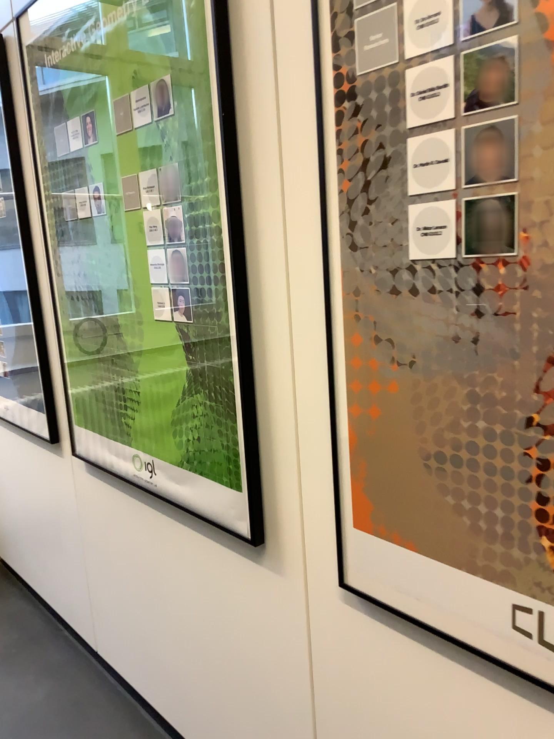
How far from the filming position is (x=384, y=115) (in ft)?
2.85

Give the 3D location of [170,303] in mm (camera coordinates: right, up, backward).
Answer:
(-236, 130, -1373)

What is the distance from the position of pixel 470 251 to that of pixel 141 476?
3.69 ft

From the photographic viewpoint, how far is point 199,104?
1.18m

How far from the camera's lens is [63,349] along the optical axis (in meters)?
1.93

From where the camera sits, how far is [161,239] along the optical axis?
1357 mm

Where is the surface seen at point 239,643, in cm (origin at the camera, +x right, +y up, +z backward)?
(-9, -67, -146)

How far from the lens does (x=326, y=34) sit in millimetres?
921

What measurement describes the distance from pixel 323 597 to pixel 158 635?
820 mm

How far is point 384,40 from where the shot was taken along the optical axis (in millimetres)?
853

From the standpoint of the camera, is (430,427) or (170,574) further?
(170,574)

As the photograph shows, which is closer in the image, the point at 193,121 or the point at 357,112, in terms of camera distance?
the point at 357,112

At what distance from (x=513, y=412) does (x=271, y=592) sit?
0.75 metres

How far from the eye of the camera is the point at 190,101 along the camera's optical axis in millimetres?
1199

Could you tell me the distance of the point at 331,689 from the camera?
1209mm

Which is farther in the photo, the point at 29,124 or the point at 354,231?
the point at 29,124

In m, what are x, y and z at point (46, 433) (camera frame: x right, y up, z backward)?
(-0.81, -0.25, -2.17)

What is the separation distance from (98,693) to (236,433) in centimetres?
138

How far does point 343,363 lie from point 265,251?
274 mm

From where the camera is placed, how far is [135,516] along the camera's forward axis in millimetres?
1764

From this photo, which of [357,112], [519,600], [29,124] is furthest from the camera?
[29,124]

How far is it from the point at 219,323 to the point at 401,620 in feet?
2.13

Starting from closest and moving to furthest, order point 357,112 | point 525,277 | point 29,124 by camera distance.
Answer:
point 525,277 → point 357,112 → point 29,124
